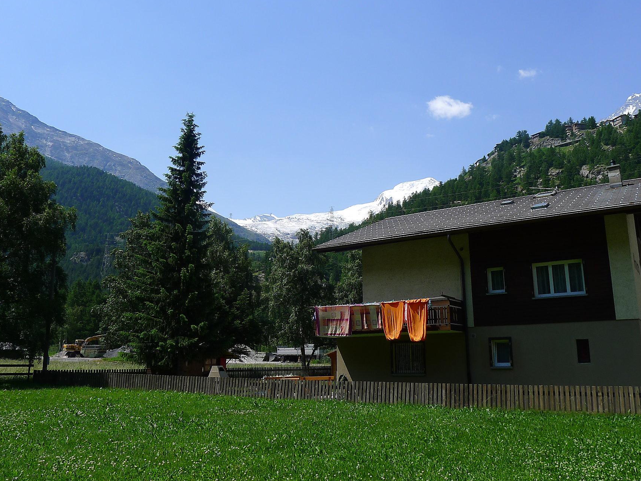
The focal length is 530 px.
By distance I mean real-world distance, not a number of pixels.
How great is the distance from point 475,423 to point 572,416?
3315mm

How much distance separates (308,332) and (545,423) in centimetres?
3972

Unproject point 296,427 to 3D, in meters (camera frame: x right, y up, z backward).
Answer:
(-0.61, -4.81, -13.74)

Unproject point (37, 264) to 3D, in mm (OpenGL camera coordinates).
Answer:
(-17509, -1475, -33219)

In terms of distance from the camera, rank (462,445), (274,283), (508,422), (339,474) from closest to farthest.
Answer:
(339,474), (462,445), (508,422), (274,283)

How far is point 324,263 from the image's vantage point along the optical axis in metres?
55.4

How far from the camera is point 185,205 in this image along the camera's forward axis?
35.4m

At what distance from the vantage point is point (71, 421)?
49.6 feet

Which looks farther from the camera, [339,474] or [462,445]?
[462,445]

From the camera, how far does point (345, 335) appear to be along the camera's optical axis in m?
24.2

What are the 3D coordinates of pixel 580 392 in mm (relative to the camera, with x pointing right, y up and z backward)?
(8055, -4707, -16174)

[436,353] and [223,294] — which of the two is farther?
[223,294]

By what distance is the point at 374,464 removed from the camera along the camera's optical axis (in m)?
9.96

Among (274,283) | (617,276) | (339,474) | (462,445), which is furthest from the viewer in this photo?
(274,283)

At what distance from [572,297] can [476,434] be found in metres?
11.1

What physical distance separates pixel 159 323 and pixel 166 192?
28.8 ft

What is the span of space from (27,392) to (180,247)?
12.3m

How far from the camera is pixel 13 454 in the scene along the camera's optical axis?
1117 cm

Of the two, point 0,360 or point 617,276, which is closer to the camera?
point 617,276

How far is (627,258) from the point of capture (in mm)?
20325

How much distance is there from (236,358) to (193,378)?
20.6 meters

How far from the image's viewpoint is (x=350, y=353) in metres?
25.8

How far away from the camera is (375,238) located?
25.1m
